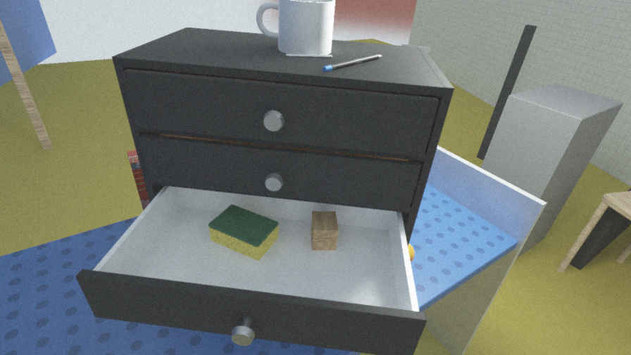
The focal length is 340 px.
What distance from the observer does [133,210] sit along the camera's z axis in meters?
1.866

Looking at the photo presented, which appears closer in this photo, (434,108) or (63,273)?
(434,108)

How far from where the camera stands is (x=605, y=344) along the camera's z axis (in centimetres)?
136.1

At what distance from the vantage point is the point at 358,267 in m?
0.552

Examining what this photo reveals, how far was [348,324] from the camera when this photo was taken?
0.403 meters

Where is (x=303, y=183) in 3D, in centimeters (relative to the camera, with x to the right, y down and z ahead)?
(-1.9, 0.9, 52.2)

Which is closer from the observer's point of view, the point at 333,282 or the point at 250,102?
the point at 250,102

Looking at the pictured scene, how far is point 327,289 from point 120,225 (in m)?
0.669

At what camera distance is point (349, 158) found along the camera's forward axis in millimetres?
491

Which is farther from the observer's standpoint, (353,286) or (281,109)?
(353,286)

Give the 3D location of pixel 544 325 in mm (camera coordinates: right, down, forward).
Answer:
(968, 623, 1420)

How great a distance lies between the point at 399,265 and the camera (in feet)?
1.672

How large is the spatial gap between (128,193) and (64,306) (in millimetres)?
1441

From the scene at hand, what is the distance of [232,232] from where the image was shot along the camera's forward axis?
0.549 metres

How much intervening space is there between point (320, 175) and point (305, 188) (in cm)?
3.6

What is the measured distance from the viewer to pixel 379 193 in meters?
0.518

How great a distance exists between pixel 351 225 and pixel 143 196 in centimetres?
54.4
